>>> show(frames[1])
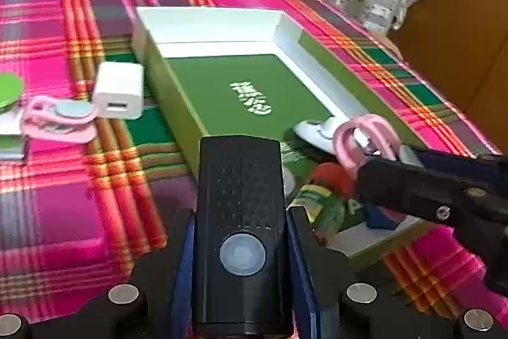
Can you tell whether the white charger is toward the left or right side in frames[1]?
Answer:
left
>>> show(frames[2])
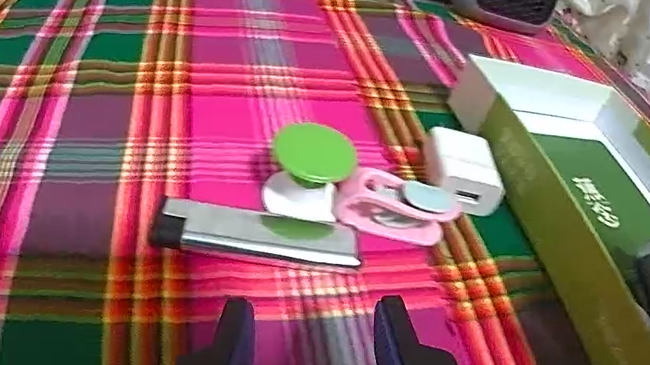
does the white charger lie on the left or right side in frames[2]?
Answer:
right
